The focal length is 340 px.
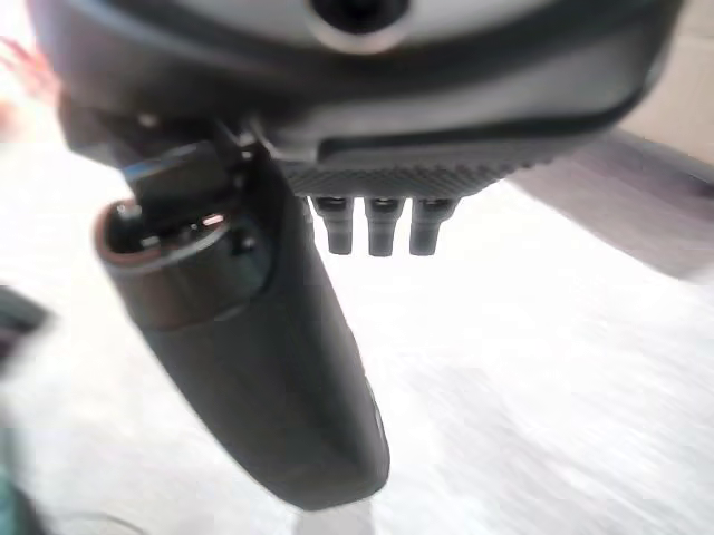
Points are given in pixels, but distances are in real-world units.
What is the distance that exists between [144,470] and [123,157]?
650 mm

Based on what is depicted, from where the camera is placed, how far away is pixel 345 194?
0.09 meters

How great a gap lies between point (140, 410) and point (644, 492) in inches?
28.33

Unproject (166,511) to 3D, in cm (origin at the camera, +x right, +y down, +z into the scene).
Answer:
(-26.6, 33.6, 48.5)

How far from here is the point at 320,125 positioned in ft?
0.18

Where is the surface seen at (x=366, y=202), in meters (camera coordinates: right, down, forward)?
(0.006, -0.036, 0.162)

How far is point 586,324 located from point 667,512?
0.20 m

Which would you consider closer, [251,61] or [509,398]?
[251,61]

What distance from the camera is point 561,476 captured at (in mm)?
352

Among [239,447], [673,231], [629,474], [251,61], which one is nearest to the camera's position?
[251,61]

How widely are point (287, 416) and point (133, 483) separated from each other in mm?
645

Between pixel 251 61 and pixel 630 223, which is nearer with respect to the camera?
pixel 251 61

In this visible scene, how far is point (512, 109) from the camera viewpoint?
0.179 ft

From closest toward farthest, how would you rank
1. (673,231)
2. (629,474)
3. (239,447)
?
1. (239,447)
2. (629,474)
3. (673,231)

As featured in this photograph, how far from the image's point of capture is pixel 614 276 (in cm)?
46.2

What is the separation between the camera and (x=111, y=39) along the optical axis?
0.137 ft

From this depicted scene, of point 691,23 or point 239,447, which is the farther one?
point 691,23

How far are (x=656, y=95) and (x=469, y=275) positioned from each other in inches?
13.09

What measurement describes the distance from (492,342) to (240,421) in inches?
18.07

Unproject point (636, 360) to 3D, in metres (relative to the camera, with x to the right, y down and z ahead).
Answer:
(0.330, 0.097, 0.391)

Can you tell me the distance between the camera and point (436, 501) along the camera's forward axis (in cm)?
38.0

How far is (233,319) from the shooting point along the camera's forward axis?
1.99 inches

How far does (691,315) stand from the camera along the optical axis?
39.9cm
